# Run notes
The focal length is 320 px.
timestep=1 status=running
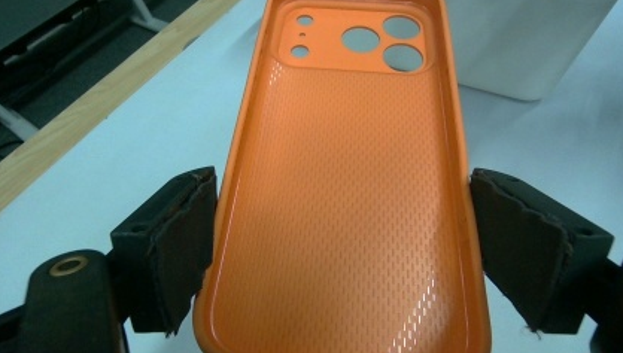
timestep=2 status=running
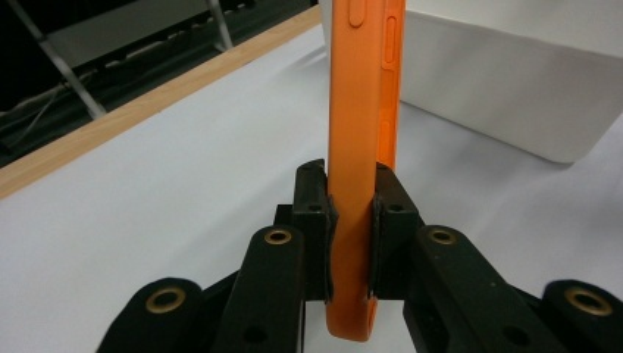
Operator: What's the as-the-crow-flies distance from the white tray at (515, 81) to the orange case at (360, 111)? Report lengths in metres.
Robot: 0.211 m.
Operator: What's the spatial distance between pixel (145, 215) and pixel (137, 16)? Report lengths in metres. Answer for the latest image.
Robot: 1.567 m.
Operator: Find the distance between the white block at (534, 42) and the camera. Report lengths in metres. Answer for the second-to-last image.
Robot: 0.223 m.
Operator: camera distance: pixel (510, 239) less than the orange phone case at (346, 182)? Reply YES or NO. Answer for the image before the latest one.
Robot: YES.
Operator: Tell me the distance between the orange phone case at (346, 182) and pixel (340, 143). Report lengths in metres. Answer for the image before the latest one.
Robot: 0.014 m.
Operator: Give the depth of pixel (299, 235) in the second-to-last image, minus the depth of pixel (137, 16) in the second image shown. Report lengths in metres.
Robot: -1.372 m.
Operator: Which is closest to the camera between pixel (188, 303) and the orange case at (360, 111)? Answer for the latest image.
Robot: Pixel (188, 303).
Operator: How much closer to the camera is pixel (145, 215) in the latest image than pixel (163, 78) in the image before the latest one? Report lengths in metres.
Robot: 0.089 m.
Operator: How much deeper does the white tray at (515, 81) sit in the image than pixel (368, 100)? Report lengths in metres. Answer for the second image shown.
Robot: 0.153 m.
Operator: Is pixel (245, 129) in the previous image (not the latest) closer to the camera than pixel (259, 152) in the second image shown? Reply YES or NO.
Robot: YES.
